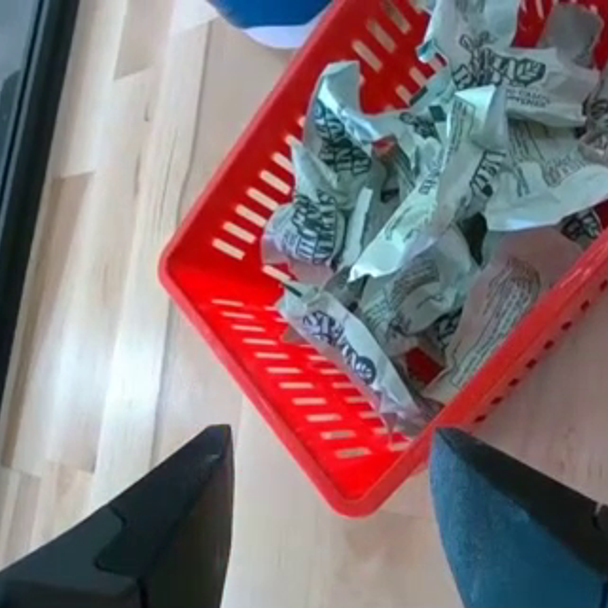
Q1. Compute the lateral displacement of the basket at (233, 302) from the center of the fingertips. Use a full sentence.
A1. With respect to the gripper tips, the lateral displacement of the basket at (233, 302) is 2.6 centimetres to the left.

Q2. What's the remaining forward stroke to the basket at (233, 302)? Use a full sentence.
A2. Depth-wise, along the approach, the basket at (233, 302) lies in front of the fingers by 10.8 centimetres.

